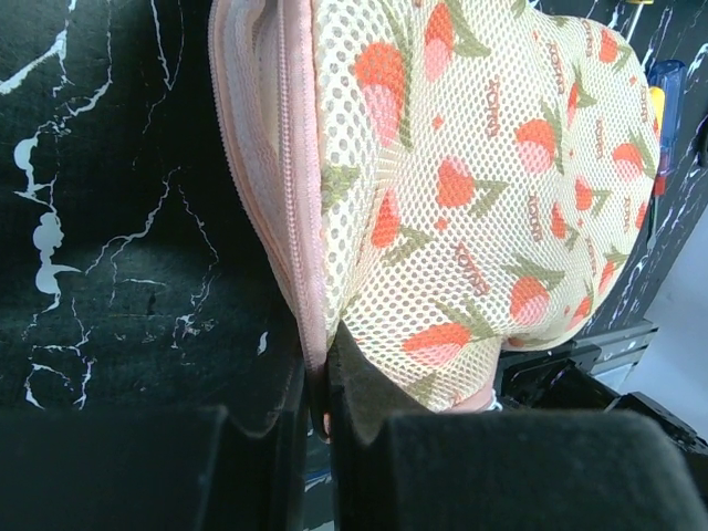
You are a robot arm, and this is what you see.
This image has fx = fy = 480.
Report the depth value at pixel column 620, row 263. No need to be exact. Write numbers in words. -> two hundred ninety-five millimetres
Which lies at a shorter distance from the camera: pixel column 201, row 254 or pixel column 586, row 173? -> pixel column 201, row 254
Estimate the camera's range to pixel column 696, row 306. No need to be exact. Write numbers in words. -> six hundred fifty-four millimetres
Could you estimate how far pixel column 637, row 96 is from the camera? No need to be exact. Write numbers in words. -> two hundred seventy-nine millimetres
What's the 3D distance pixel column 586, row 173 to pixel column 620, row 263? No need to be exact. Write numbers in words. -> seventy millimetres
